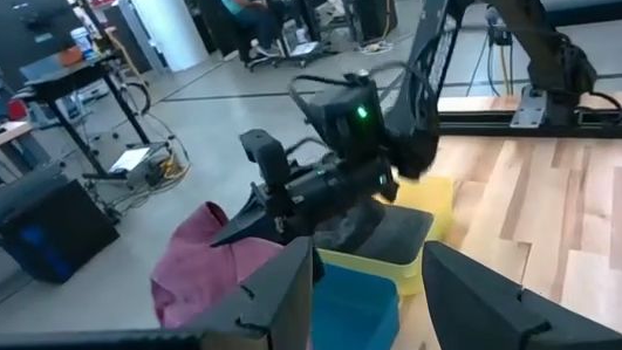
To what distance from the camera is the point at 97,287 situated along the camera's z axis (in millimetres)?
2183

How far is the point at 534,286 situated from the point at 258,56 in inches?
186.68

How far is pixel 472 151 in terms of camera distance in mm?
711

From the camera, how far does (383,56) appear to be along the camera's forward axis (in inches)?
154.66

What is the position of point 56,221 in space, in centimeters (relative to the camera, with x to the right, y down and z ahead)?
(-146.9, 27.4, 227.7)

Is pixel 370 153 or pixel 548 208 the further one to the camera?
pixel 548 208

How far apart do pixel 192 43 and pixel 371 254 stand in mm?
5638

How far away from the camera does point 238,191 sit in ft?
8.515

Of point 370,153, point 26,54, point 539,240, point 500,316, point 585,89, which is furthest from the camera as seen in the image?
point 26,54

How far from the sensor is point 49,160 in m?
2.542

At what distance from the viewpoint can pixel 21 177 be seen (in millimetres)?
2305

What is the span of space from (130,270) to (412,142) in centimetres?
221.5

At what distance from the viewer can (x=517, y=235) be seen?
1.671ft

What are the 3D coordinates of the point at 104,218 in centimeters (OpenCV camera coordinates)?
(-132.3, 28.2, 251.6)

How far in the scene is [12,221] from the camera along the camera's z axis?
2.104m

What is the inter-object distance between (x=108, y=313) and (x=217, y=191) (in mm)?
1012

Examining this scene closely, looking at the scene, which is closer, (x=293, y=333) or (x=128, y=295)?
(x=293, y=333)

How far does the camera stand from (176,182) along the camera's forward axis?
3.025 meters

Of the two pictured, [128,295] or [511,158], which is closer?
[511,158]

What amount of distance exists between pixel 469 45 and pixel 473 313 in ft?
12.845

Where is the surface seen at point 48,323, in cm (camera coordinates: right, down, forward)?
(-137.7, 78.5, 204.7)

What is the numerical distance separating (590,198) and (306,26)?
4.283 metres

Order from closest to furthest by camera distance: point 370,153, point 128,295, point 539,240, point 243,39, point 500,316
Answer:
1. point 500,316
2. point 370,153
3. point 539,240
4. point 128,295
5. point 243,39
